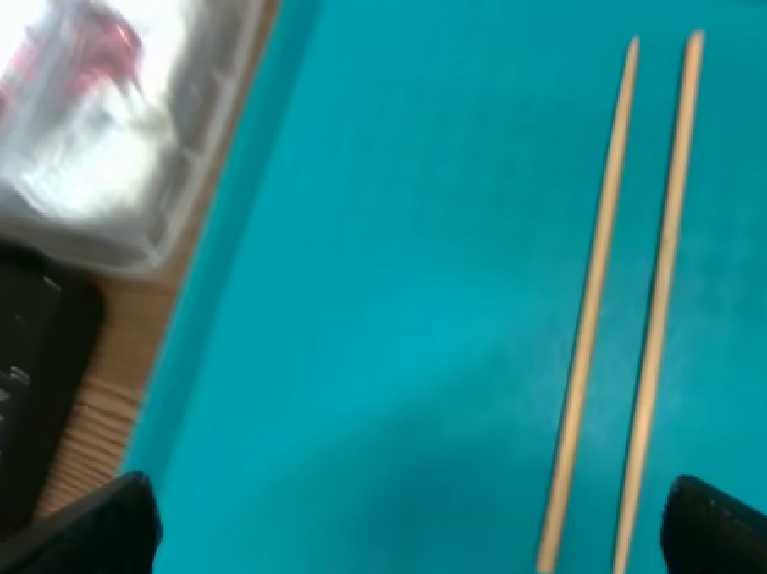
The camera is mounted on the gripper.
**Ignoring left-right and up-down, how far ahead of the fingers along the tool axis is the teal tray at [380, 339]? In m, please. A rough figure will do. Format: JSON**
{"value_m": 0.15}

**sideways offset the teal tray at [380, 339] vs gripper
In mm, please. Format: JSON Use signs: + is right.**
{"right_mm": -14}

